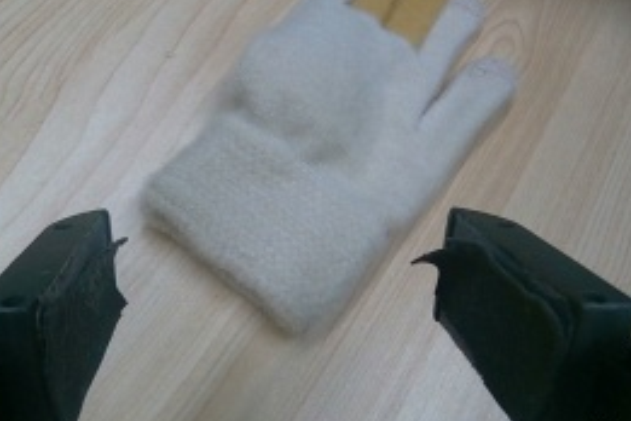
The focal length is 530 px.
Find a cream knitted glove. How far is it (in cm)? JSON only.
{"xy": [327, 151], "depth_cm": 19.4}
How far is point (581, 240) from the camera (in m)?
0.210
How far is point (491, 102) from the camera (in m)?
0.231
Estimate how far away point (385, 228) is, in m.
0.197
